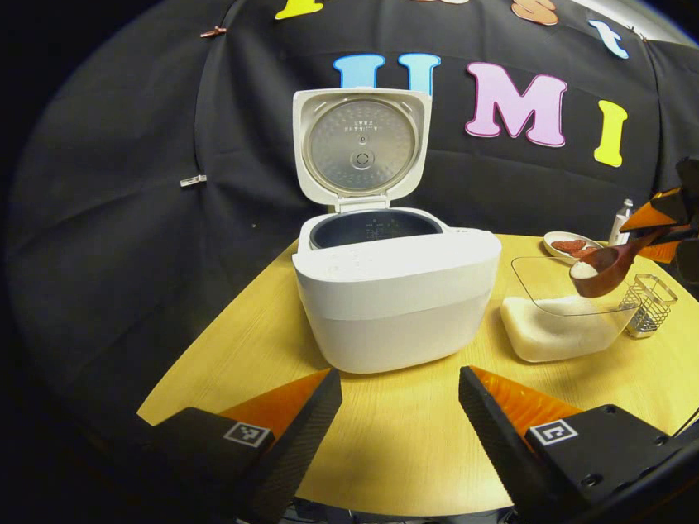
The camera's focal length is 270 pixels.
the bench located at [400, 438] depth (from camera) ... 0.226 metres.
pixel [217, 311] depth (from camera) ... 0.932 metres.
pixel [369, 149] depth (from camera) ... 0.425 metres.
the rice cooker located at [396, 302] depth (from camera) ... 0.231 metres.
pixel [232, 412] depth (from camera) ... 0.092 metres.
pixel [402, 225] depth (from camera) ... 0.463 metres.
